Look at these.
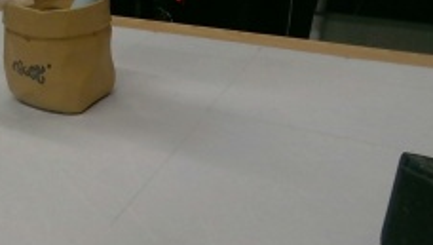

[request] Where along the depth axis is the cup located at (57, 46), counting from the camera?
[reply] 26.7 cm.
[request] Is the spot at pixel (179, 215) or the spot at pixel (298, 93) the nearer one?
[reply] The spot at pixel (179, 215).
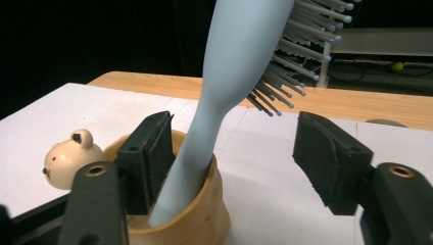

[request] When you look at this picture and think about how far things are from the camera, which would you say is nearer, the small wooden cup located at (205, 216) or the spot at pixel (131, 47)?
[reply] The small wooden cup located at (205, 216).
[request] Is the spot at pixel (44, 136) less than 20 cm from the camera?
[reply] No.
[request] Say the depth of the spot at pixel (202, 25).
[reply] 128.8 cm.
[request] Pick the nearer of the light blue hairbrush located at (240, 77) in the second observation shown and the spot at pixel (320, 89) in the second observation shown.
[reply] The light blue hairbrush located at (240, 77) in the second observation shown.
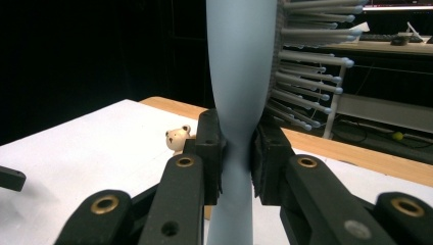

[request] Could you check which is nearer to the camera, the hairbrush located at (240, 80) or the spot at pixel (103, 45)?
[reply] The hairbrush located at (240, 80).
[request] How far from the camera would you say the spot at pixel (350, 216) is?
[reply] 5.0 cm.
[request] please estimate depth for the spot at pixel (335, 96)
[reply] 146.8 cm.
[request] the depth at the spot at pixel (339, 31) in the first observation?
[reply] 169.7 cm.
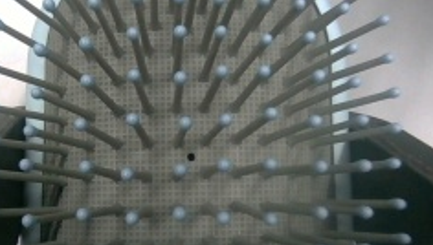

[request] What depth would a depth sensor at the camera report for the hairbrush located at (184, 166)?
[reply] 8.6 cm.
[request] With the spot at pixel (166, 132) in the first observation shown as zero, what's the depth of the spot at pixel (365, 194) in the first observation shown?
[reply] -4.4 cm.
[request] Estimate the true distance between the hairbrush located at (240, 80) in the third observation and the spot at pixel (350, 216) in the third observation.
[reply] 4.8 cm.
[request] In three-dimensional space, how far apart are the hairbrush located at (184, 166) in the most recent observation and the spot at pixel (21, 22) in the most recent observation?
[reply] 9.0 cm.
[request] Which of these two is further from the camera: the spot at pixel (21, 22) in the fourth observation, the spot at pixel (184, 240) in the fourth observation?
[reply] The spot at pixel (21, 22) in the fourth observation.
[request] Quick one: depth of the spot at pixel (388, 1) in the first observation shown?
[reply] 161.2 cm.
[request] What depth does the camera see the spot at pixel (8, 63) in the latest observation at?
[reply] 13.2 cm.
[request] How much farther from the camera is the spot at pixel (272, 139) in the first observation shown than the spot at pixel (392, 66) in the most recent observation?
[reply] 13.4 cm.
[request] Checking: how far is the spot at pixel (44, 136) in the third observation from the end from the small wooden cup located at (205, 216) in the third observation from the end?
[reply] 30.5 cm.
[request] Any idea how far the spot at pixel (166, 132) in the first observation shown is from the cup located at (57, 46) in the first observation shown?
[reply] 9.3 cm.
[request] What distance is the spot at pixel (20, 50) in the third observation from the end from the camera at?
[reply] 90.1 cm.
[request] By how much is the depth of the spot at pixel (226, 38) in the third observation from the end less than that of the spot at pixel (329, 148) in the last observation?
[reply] 2.2 cm.
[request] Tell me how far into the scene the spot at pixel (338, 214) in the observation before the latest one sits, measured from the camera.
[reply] 5.1 cm.
